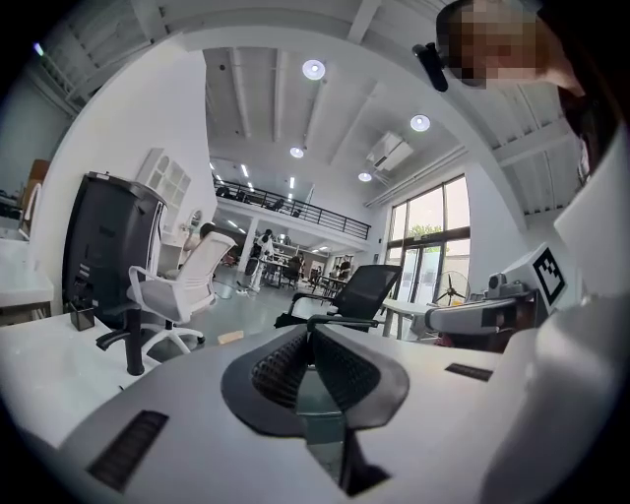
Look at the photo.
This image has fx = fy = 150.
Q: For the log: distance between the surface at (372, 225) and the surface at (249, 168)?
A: Approx. 653 cm
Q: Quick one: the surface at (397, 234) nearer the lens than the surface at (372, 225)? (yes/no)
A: Yes
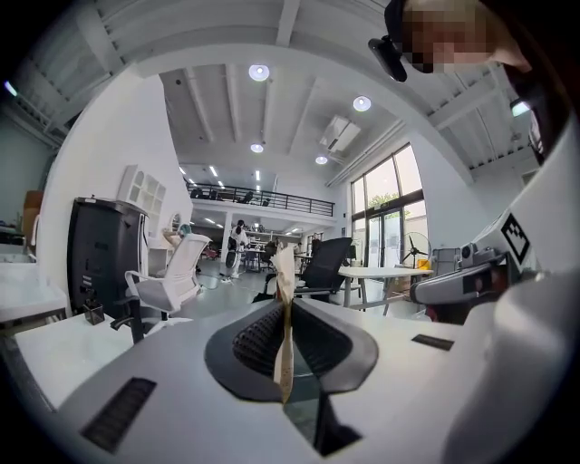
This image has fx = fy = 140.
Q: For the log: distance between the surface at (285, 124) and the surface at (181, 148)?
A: Approx. 534 cm
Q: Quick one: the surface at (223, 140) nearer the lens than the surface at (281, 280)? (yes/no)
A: No
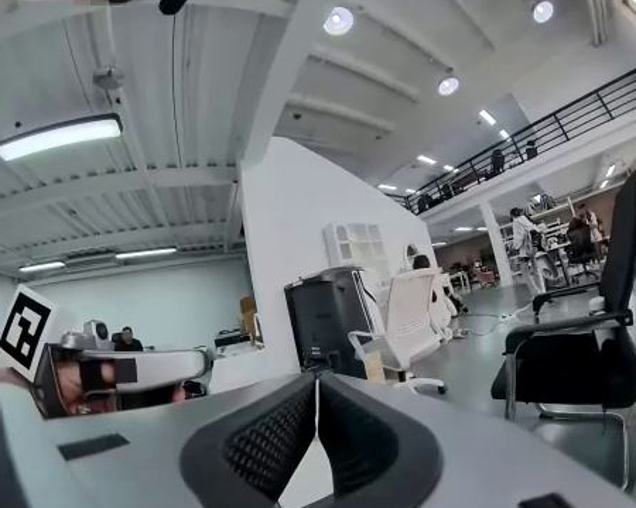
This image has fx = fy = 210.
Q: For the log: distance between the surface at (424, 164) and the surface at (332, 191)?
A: Approx. 576 cm
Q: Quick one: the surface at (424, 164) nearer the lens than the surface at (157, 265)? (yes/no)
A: No
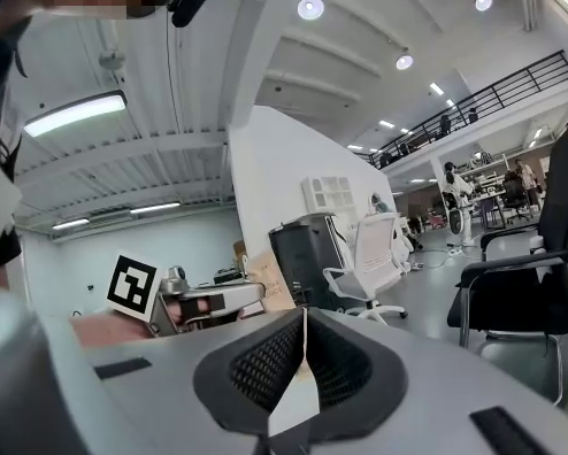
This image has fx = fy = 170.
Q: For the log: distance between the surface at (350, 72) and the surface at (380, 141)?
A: Approx. 380 cm
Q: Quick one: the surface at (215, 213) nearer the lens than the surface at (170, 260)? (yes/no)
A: No
